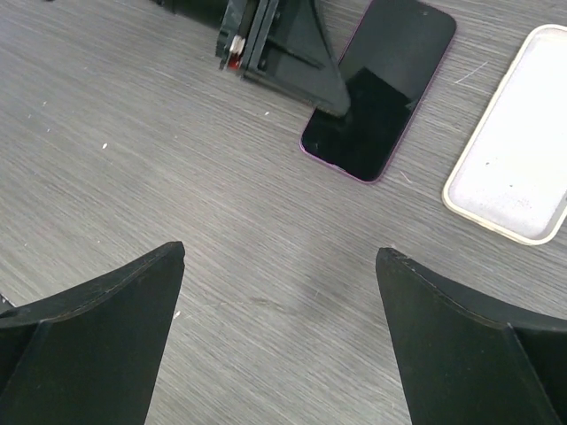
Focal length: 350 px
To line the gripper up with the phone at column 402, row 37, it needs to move 10 centimeters to the right.
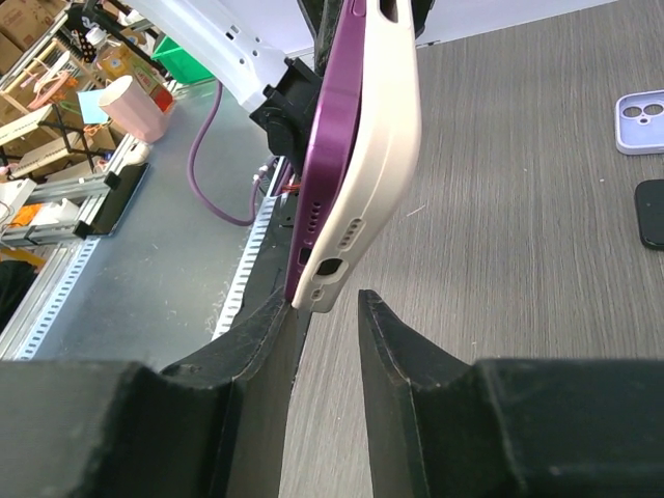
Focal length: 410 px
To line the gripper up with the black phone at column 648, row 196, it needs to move 29 centimeters to the right.
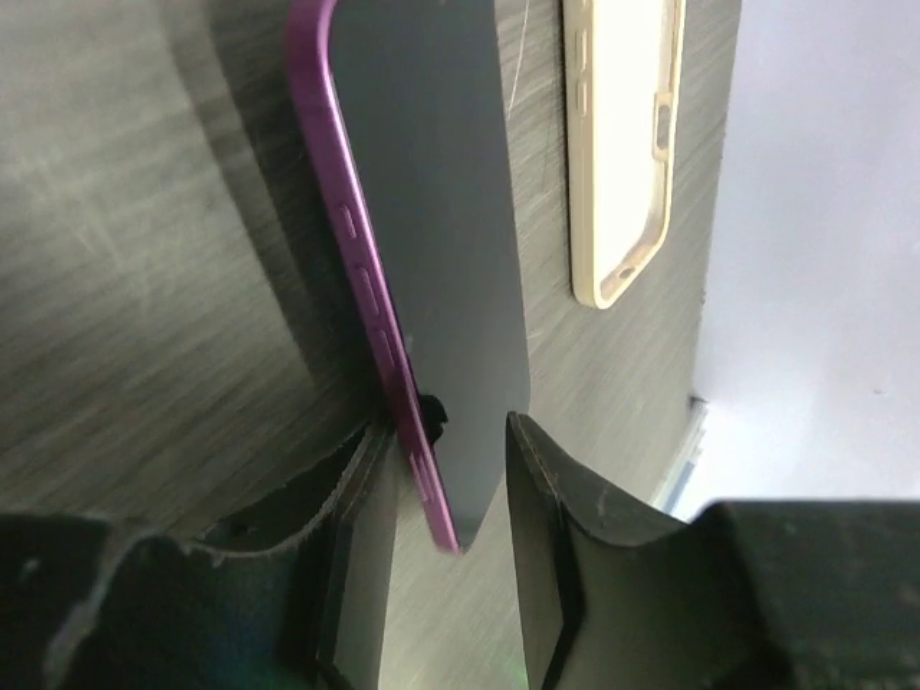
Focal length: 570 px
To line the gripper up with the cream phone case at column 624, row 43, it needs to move 6 centimeters to the right.
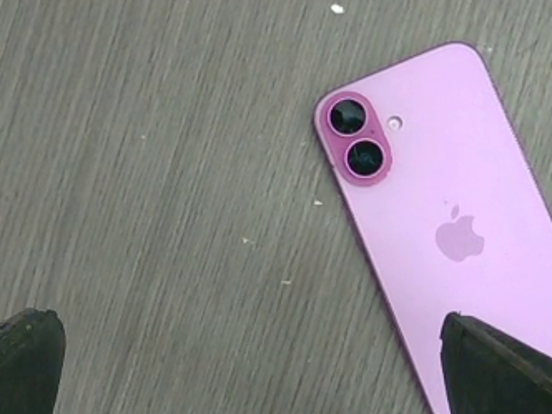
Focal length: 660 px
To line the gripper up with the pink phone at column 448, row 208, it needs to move 8 centimeters to the right.
